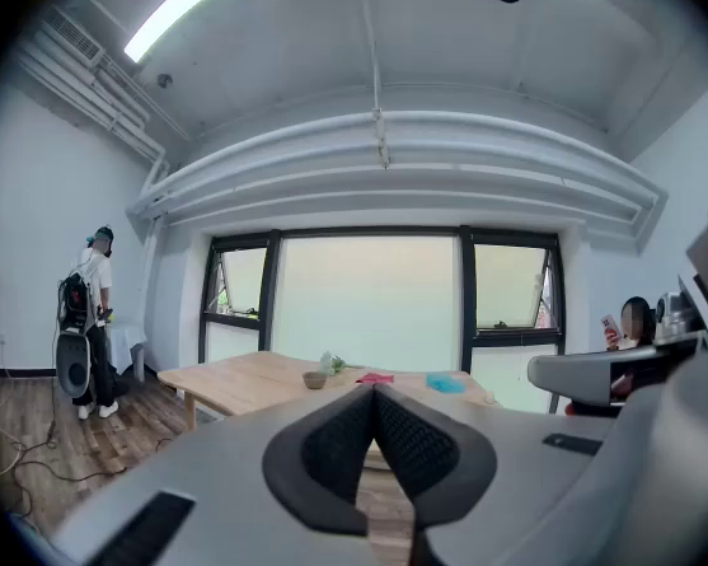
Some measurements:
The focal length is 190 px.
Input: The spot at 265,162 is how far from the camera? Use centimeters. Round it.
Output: 112cm
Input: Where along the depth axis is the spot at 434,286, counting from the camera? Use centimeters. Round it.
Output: 140cm
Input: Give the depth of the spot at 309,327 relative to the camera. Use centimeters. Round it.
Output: 157cm
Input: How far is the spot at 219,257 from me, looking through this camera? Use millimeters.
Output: 1941mm
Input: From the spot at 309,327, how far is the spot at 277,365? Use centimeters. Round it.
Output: 58cm
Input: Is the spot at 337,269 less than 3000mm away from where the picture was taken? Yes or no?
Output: Yes
